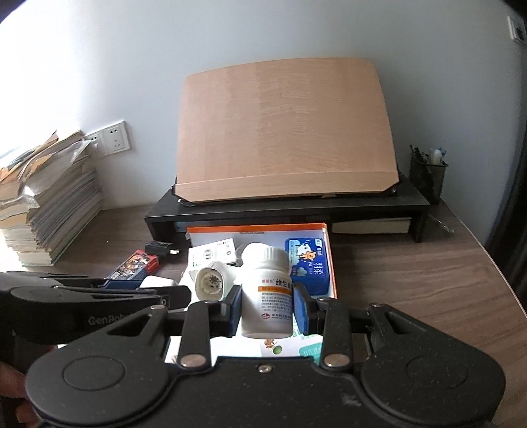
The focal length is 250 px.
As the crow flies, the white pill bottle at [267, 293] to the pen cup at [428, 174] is 49.9 centimetres.
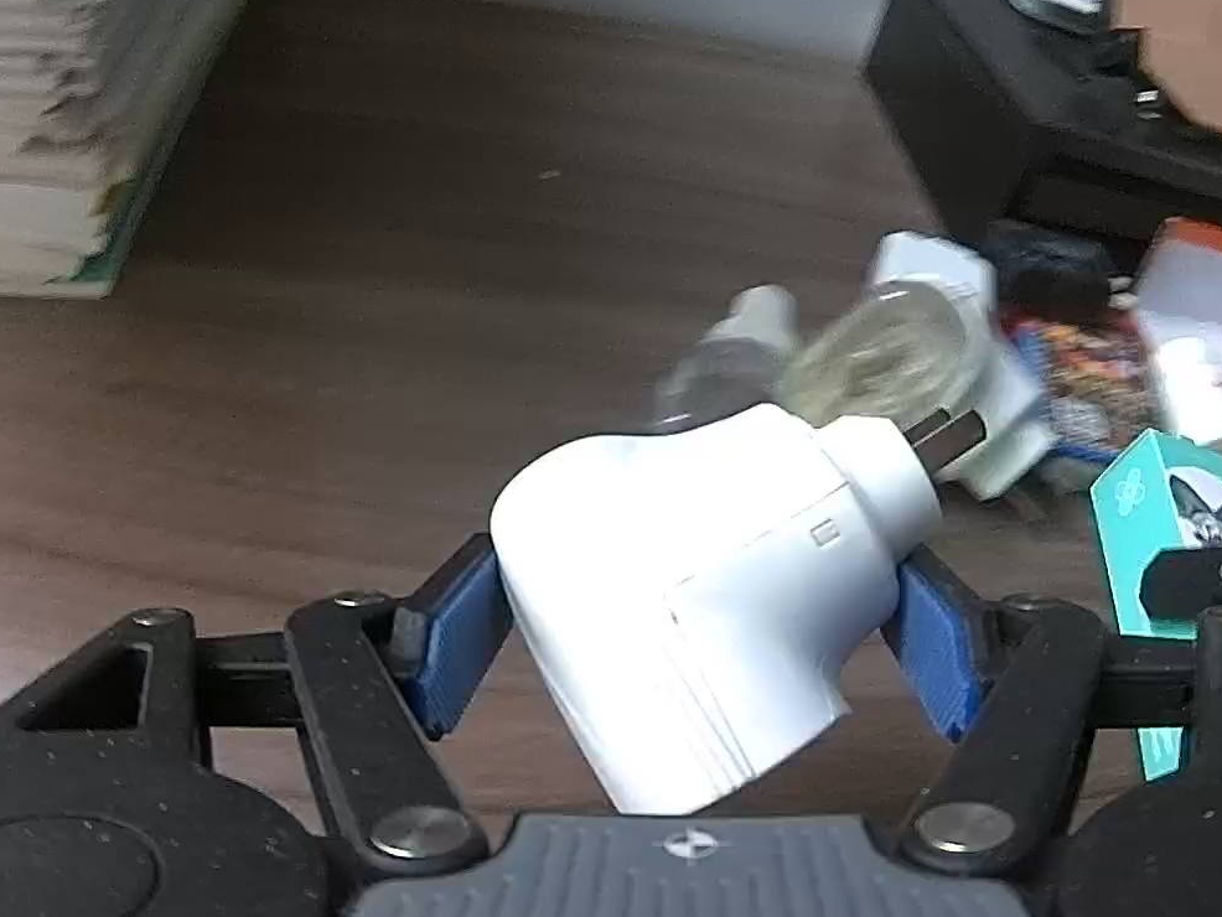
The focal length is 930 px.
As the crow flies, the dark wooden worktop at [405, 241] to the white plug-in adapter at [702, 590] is 22.9 centimetres.
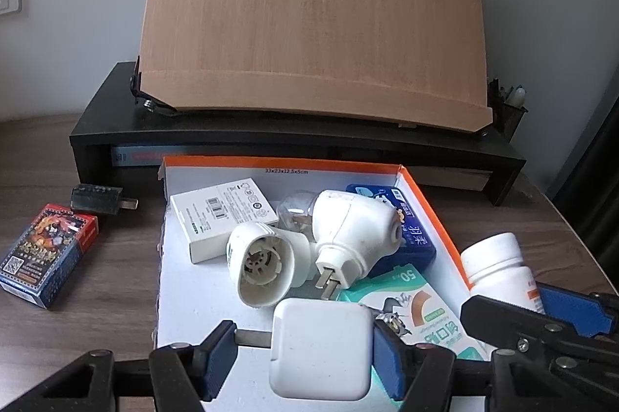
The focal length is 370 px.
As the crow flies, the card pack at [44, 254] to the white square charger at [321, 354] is 23.9 centimetres.
